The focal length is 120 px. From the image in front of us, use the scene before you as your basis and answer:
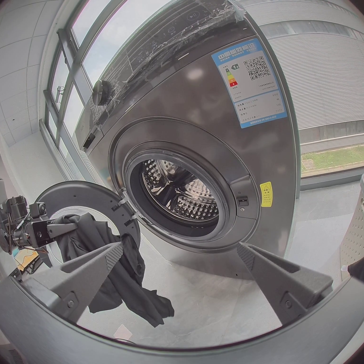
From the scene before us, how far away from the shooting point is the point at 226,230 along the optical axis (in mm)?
298

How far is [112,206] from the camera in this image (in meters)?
0.391

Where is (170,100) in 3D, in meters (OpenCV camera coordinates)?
(-0.018, -0.129, 0.174)

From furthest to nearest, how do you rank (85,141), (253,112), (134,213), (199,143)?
(134,213), (85,141), (199,143), (253,112)

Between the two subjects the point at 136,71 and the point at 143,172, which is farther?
the point at 143,172

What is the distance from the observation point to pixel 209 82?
13.7cm

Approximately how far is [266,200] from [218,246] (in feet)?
0.757

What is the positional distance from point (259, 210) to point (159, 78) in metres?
0.290

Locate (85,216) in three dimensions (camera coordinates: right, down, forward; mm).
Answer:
(-197, 71, 206)

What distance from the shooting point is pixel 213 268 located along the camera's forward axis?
17.99 inches

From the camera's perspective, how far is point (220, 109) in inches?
6.03

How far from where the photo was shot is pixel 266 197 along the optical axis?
0.194 m

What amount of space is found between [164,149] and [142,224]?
371 millimetres

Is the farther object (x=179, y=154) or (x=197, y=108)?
(x=179, y=154)

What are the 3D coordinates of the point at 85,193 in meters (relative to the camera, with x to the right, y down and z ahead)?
(-0.322, 0.037, 0.343)

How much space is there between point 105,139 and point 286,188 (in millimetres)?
424

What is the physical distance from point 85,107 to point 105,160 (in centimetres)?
17.6

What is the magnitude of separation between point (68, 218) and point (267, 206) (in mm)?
393

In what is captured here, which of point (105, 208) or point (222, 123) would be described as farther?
point (105, 208)

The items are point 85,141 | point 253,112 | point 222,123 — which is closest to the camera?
point 253,112

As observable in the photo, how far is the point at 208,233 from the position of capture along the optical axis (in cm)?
34.0

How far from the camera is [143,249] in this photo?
2.749ft

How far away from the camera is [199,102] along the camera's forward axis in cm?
15.9
